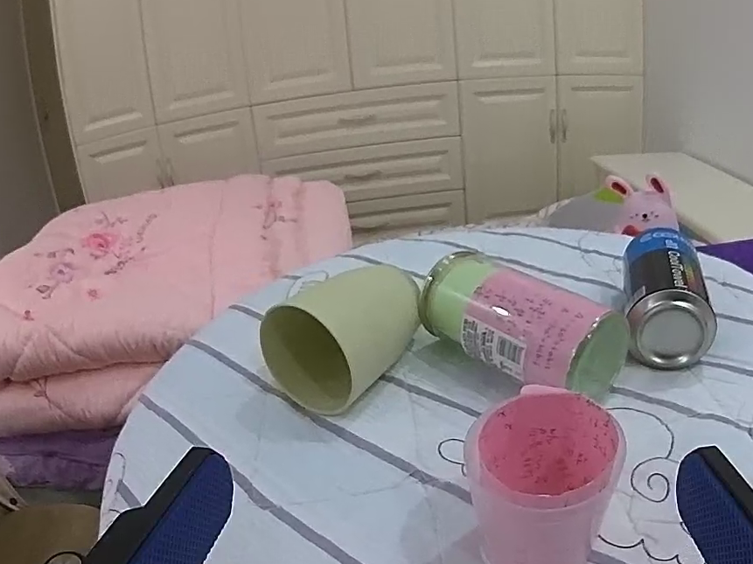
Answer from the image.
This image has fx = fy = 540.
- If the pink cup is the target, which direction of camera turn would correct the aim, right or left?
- Right.
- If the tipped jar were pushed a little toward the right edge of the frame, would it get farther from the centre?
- Yes.
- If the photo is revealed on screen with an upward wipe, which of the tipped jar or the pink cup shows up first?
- The pink cup.
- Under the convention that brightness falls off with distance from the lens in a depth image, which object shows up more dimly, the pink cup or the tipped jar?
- The tipped jar.
